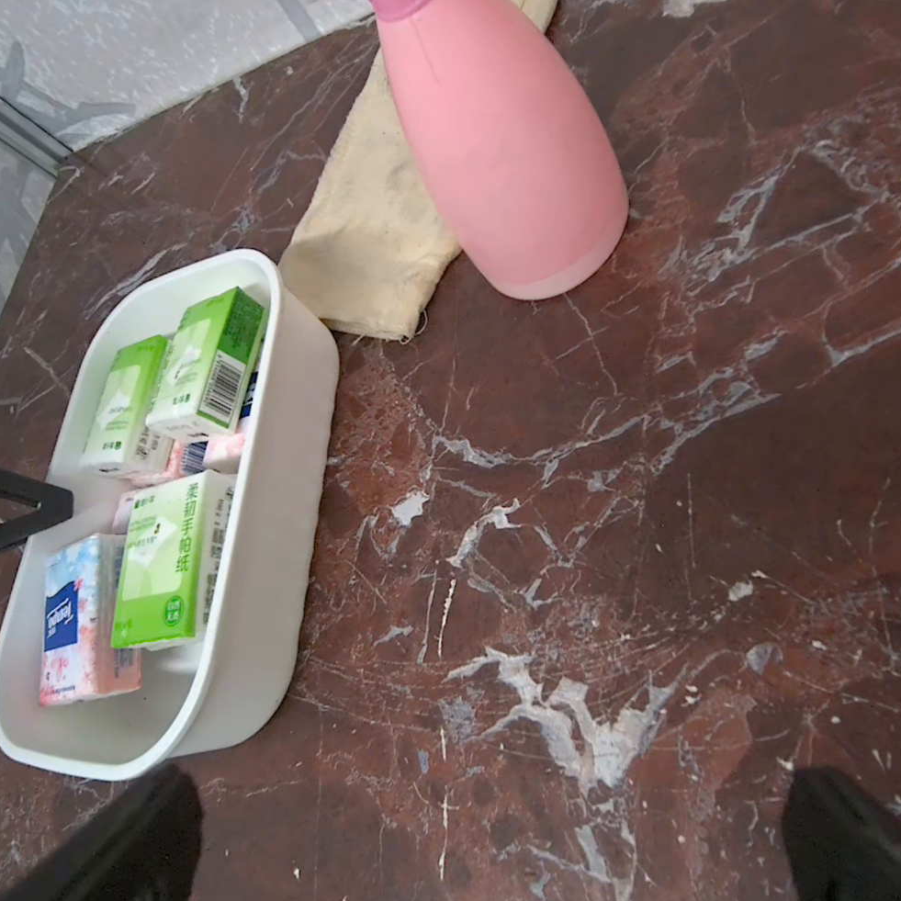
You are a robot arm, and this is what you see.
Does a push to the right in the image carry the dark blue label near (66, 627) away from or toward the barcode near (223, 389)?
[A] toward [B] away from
[A] toward
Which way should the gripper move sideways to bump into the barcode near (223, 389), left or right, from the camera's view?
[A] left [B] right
[A] left
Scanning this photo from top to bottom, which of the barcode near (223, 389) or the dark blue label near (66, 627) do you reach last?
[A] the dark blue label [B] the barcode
[A] the dark blue label
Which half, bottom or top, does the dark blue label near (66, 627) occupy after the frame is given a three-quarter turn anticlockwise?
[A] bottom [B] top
[B] top
